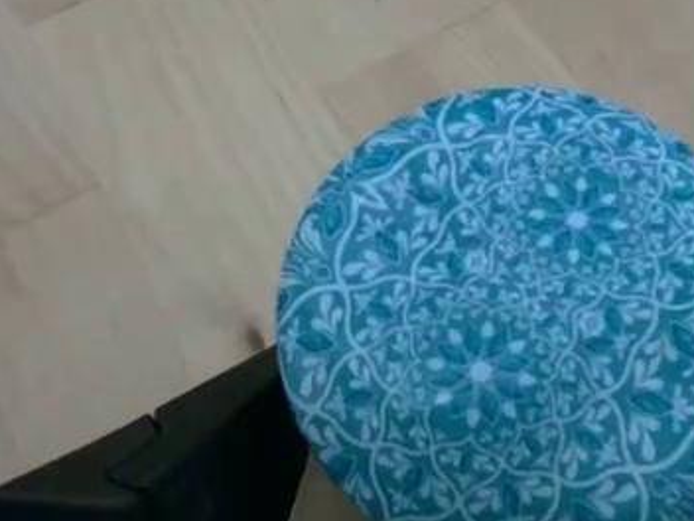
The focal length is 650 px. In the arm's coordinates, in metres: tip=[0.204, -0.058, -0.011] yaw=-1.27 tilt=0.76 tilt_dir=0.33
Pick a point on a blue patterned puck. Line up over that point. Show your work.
Blue patterned puck: pixel (527, 330)
Going straight down, the gripper lands at: (505, 363)
Offset right in the picture ≈ -0.001 m
Offset up in the picture ≈ -0.006 m (measured parallel to the ground, though from here the point appears above the landing spot)
Picture right, in the arm's axes = (cos(yaw), sin(yaw)) = (cos(-1.27), sin(-1.27)) = (0.296, -0.955)
Picture up, in the arm's axes = (-sin(yaw), cos(yaw)) = (0.955, 0.296)
Move = offset right × picture right + offset up × picture up = -0.001 × (0.296, -0.955) + (-0.006) × (0.955, 0.296) = (-0.006, -0.001) m
New position = tip + move = (0.204, -0.058) + (-0.006, -0.001) = (0.198, -0.059) m
Length of the move = √((-0.006)² + (-0.001)²) = 0.006 m
Lined up already (within 0.02 m)? 0.006 < 0.02, so yes
